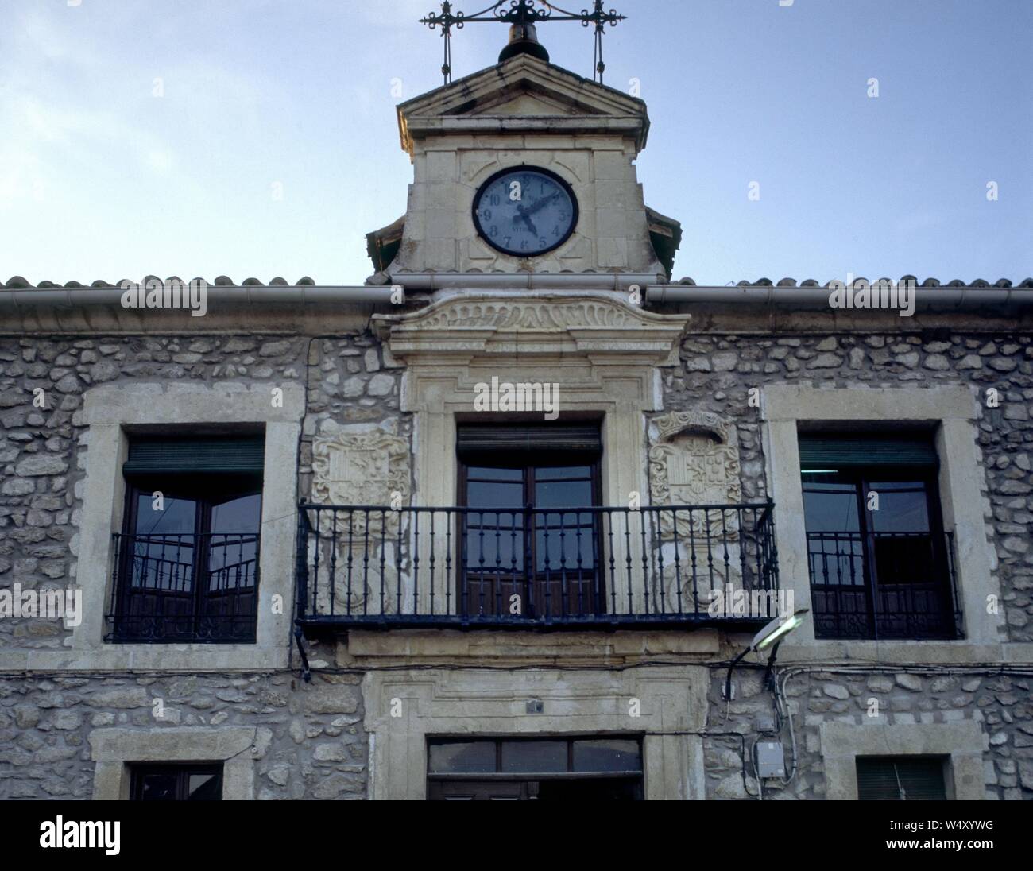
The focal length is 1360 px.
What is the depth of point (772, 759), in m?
8.28
